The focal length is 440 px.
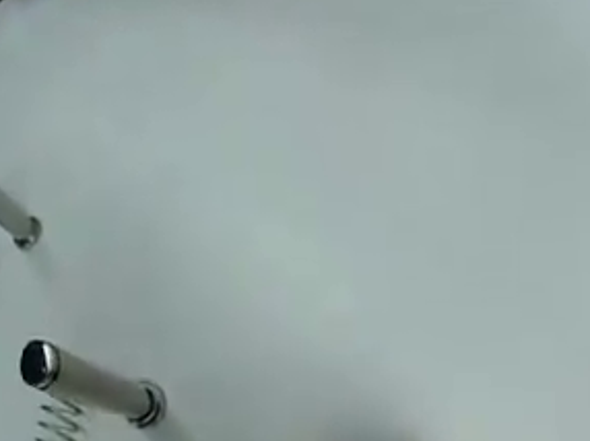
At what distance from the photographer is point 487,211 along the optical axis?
0.157 meters

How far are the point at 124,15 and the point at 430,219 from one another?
10.81 inches

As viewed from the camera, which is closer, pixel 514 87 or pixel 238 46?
pixel 514 87

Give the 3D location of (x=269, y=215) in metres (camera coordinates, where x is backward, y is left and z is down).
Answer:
(-0.169, 0.010, -0.002)

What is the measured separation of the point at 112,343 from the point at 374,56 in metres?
0.181

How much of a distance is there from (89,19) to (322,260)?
0.294 meters

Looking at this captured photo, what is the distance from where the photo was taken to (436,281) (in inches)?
5.69

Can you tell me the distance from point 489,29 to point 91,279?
0.244 m

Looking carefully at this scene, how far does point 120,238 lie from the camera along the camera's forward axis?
175 mm

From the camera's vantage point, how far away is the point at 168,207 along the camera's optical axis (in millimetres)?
179

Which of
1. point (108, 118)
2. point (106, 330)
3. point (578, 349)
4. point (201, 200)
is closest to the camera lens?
point (578, 349)

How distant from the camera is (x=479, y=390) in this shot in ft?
0.399

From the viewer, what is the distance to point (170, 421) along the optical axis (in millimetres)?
132

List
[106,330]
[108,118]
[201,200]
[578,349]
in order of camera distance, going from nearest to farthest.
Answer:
[578,349]
[106,330]
[201,200]
[108,118]

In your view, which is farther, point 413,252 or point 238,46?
point 238,46

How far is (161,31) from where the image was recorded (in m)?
0.262

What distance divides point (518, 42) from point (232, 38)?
0.165 metres

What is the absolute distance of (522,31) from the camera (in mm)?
221

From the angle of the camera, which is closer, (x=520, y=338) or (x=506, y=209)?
(x=520, y=338)

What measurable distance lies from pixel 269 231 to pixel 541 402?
0.114 metres

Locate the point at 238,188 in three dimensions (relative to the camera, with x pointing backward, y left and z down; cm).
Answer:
(-17.9, 2.3, -1.3)

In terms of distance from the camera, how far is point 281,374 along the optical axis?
0.445 ft

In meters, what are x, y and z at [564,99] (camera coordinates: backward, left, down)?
(-0.186, -0.132, -0.066)
